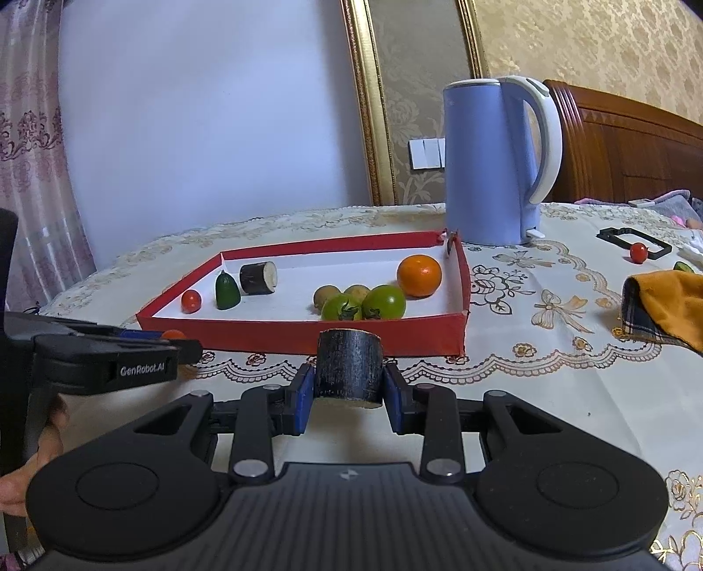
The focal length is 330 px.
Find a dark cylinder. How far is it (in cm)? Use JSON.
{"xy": [350, 355], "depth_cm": 12.8}
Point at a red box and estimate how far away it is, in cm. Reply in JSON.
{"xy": [418, 334], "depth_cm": 22.4}
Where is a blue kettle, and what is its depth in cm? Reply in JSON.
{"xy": [496, 189], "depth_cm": 38.6}
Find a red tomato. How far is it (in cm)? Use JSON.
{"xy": [191, 300], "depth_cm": 34.9}
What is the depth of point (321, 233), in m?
0.575
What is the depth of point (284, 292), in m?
0.368
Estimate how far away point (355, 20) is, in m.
0.713
